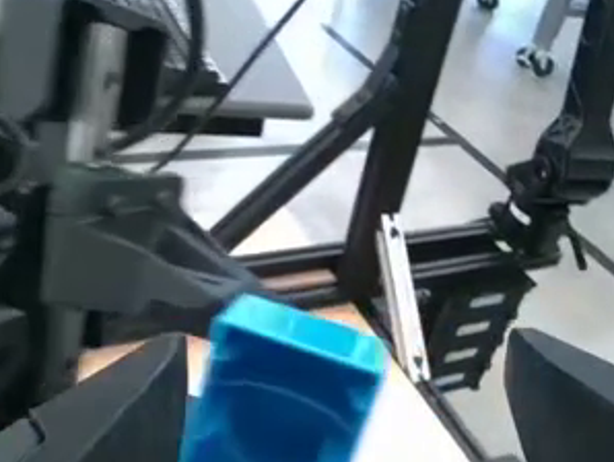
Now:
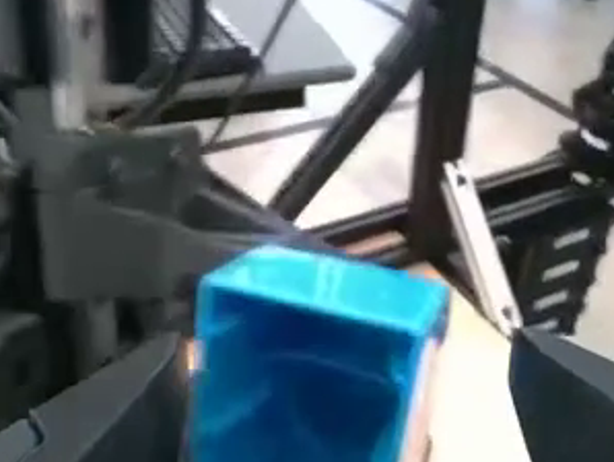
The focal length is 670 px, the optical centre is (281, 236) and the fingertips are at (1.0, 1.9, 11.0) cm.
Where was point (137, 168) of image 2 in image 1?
[130, 204]
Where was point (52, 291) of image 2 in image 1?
[44, 294]
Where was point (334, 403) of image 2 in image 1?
[284, 429]
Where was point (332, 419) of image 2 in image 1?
[279, 442]
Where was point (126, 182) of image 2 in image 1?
[120, 215]
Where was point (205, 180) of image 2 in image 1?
[181, 222]
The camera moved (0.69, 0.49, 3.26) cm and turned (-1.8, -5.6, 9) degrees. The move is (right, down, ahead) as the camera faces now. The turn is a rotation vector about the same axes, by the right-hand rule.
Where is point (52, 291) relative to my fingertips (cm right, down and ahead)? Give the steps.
Same point in image 1: (44, 294)
Lens distortion: small
Corrected for the turn = (44, 294) rotated by (1.8, 5.6, -9) degrees = (126, 302)
Shift in x = 126 - 52 = 74 px
Pixels from centre = 126 - 281 = -155 px
Depth = (focal length * move right - pixels from centre * move ahead) / shift = (670 * 0.69 - (-155) * 3.26) / 74 = (462.3 - (-505.3)) / 74 = 967.6 / 74 = 13.1 cm
Right of the camera = (x - centre x) * depth / focal length = (52 - 281) * 13.1 / 670 = -4.5 cm
Down from the camera = (y - centre y) * depth / focal length = (291 - 236) * 13.1 / 670 = 1.1 cm
Offset = (right, down, depth) - fingertips = (-4.5, 1.1, 13.1) - (1.0, 1.9, 11.0) = (-5.5, -0.8, 2.1) cm
Between the fingers? no
